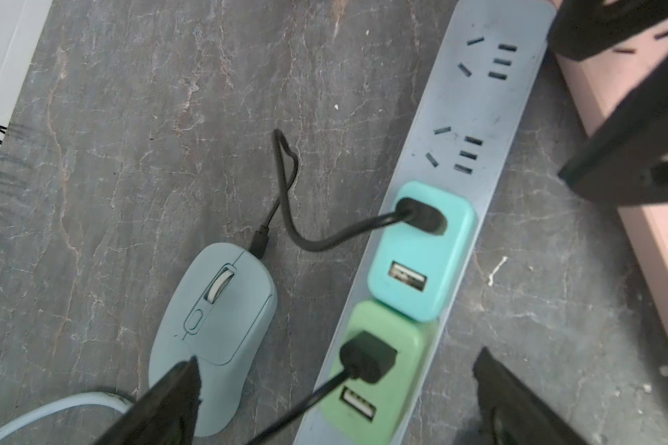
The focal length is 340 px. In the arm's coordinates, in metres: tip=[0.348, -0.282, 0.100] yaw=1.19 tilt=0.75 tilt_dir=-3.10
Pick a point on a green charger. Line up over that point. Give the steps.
Green charger: pixel (380, 402)
Spot straight below the gripper: (345, 367)
Offset right in the image ≈ 0.007 m
Offset up in the image ≈ -0.012 m
Image right, in the arm's axes = (cos(yaw), sin(yaw)) = (cos(1.19), sin(1.19)) = (0.372, 0.928)
Image up, in the arm's axes = (-sin(yaw), cos(yaw)) = (-0.928, 0.372)
Move = offset right × image right + offset up × image up = 0.007 × (0.372, 0.928) + (-0.012) × (-0.928, 0.372) = (0.014, 0.002) m
Target = tip + move = (0.348, -0.282) + (0.014, 0.002) = (0.362, -0.280) m
Distance to move = √(0.014² + 0.002²) = 0.014 m
Lined up already (within 0.02 m)? 0.014 < 0.02, so yes
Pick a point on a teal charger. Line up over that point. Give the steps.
Teal charger: pixel (418, 254)
Spot straight below the gripper: (345, 367)
Offset right in the image ≈ 0.022 m
Offset up in the image ≈ 0.031 m
Image right, in the arm's axes = (cos(yaw), sin(yaw)) = (cos(1.19), sin(1.19)) = (0.372, 0.928)
Image up, in the arm's axes = (-sin(yaw), cos(yaw)) = (-0.928, 0.372)
Move = offset right × image right + offset up × image up = 0.022 × (0.372, 0.928) + 0.031 × (-0.928, 0.372) = (-0.021, 0.032) m
Target = tip + move = (0.348, -0.282) + (-0.021, 0.032) = (0.327, -0.250) m
Distance to move = √((-0.021)² + 0.032²) = 0.038 m
Lined up already (within 0.02 m)? 0.038 ≥ 0.02, so no
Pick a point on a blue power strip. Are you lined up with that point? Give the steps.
Blue power strip: pixel (492, 96)
Spot straight below the gripper: (345, 367)
Offset right in the image ≈ 0.051 m
Offset up in the image ≈ 0.096 m
Image right, in the arm's axes = (cos(yaw), sin(yaw)) = (cos(1.19), sin(1.19)) = (0.372, 0.928)
Image up, in the arm's axes = (-sin(yaw), cos(yaw)) = (-0.928, 0.372)
Move = offset right × image right + offset up × image up = 0.051 × (0.372, 0.928) + 0.096 × (-0.928, 0.372) = (-0.070, 0.083) m
Target = tip + move = (0.348, -0.282) + (-0.070, 0.083) = (0.278, -0.199) m
Distance to move = √((-0.070)² + 0.083²) = 0.109 m
Lined up (within 0.02 m)? 0.109 ≥ 0.02, so no
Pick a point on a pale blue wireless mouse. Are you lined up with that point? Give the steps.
Pale blue wireless mouse: pixel (215, 334)
Spot straight below the gripper: (345, 367)
Offset right in the image ≈ -0.092 m
Offset up in the image ≈ -0.007 m (as if seen from straight overhead; perspective puts the point's pixel above the landing spot)
Image right, in the arm's axes = (cos(yaw), sin(yaw)) = (cos(1.19), sin(1.19)) = (0.372, 0.928)
Image up, in the arm's axes = (-sin(yaw), cos(yaw)) = (-0.928, 0.372)
Move = offset right × image right + offset up × image up = -0.092 × (0.372, 0.928) + (-0.007) × (-0.928, 0.372) = (-0.028, -0.088) m
Target = tip + move = (0.348, -0.282) + (-0.028, -0.088) = (0.320, -0.370) m
Distance to move = √((-0.028)² + (-0.088)²) = 0.092 m
Lined up (within 0.02 m)? 0.092 ≥ 0.02, so no
